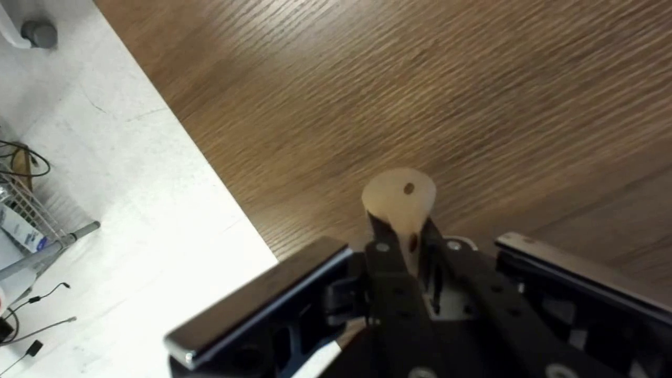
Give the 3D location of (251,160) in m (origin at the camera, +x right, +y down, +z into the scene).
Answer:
(-0.053, -0.018, 0.240)

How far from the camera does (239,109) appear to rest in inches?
9.07

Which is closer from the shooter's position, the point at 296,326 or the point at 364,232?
the point at 296,326

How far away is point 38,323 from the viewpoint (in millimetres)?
1413

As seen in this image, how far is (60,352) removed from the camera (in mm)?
1451

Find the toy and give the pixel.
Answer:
(400, 194)

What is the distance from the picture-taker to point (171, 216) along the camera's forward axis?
111.3cm

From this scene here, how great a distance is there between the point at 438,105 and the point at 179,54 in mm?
153

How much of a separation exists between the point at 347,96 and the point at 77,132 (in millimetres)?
1171

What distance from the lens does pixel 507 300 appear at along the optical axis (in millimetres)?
96

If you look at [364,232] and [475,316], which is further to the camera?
[364,232]

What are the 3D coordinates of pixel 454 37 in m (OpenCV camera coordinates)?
(0.058, -0.076, 0.191)

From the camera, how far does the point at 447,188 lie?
0.707 ft

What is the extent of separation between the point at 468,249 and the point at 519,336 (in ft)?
0.162

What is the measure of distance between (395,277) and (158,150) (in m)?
1.085

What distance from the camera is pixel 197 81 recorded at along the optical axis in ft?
0.759

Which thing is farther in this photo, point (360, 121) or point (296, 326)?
point (360, 121)

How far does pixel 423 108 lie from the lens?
205 millimetres
